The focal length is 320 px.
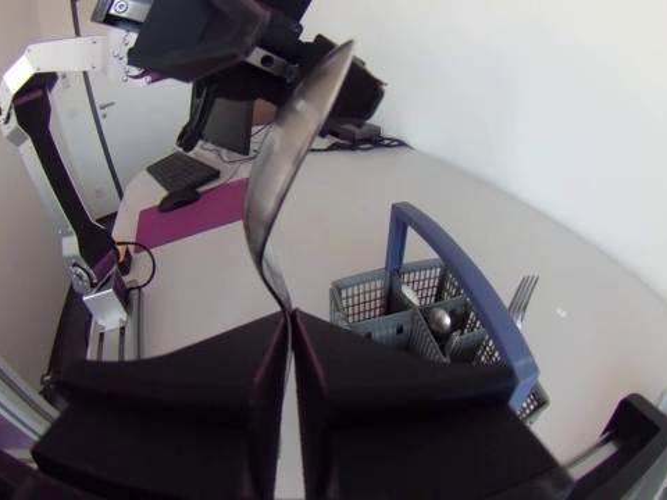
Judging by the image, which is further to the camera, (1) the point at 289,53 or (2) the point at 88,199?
(2) the point at 88,199

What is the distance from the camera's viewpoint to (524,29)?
0.494m

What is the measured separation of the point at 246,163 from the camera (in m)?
1.039

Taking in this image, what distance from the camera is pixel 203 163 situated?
102.0 cm

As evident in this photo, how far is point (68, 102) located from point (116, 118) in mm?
502

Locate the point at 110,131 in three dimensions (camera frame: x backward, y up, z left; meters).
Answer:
(-2.037, 0.998, 1.856)

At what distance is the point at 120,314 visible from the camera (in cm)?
40.3

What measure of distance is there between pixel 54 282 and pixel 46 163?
184.1cm

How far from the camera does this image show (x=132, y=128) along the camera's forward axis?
2113mm

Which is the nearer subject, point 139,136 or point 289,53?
point 289,53

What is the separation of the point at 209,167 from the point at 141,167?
1882 millimetres

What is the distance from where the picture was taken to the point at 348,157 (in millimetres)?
1010

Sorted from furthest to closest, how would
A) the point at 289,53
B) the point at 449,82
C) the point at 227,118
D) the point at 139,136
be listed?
the point at 139,136 → the point at 227,118 → the point at 449,82 → the point at 289,53

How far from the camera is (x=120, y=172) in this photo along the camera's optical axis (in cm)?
225.5

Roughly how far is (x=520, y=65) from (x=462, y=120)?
0.863 ft

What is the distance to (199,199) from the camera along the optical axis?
2.703 feet

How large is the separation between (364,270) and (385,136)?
0.710 m

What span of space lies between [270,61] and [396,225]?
206 millimetres

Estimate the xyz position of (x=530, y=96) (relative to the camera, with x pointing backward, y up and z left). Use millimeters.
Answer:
(-578, 348, -479)

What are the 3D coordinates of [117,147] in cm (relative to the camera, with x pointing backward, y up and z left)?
(-213.4, 86.7, 182.5)

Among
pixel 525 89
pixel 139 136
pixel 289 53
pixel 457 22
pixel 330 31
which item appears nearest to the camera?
pixel 289 53

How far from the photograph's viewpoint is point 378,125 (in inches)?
45.80

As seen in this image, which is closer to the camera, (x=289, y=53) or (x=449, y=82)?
(x=289, y=53)
